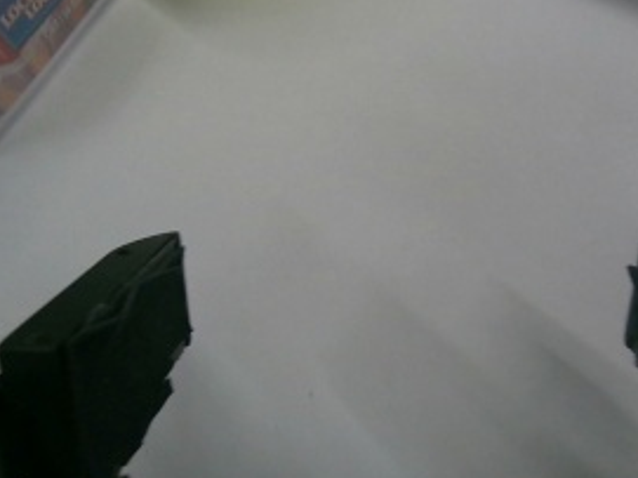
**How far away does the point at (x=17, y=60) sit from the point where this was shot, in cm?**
19.2 cm

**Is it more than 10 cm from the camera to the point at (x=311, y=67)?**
yes

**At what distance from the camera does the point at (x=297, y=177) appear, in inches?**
6.3 in

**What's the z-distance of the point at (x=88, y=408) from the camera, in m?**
0.065 m

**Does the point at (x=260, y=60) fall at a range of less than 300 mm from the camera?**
yes

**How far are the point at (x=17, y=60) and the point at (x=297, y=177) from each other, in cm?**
11.7 cm

